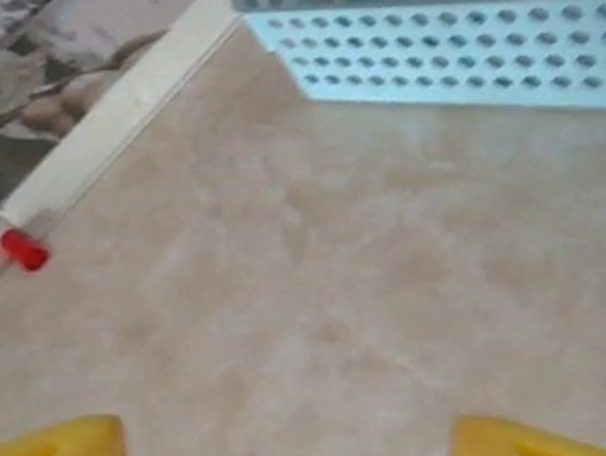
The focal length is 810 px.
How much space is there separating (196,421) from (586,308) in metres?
0.187

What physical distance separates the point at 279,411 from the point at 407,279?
8.6 cm

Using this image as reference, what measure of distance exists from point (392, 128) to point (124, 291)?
18.0cm

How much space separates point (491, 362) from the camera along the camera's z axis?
0.352 m

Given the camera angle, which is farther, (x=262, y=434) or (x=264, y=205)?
(x=264, y=205)

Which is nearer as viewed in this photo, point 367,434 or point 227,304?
point 367,434

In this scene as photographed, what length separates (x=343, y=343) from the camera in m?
0.389

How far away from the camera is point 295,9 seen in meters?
0.421

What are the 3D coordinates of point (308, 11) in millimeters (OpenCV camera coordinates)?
(3, -113, 416)

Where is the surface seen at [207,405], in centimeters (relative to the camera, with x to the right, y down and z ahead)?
(-4.7, 8.5, 40.1)

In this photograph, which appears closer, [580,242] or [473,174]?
[580,242]

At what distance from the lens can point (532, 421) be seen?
0.330 meters

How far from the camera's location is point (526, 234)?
15.03 inches

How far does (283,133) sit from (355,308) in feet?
0.469

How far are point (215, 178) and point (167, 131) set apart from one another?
0.239ft

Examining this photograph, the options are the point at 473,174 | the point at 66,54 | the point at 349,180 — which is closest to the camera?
the point at 473,174

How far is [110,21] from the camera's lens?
59.3 centimetres

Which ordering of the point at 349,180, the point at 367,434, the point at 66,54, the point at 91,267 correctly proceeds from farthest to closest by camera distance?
the point at 66,54, the point at 91,267, the point at 349,180, the point at 367,434

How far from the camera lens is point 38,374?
461 millimetres

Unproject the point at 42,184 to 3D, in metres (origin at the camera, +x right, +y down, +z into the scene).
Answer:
(-0.169, -0.028, 0.522)

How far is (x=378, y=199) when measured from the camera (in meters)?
0.432

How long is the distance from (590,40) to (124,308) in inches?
11.20

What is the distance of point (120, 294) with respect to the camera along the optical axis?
474mm
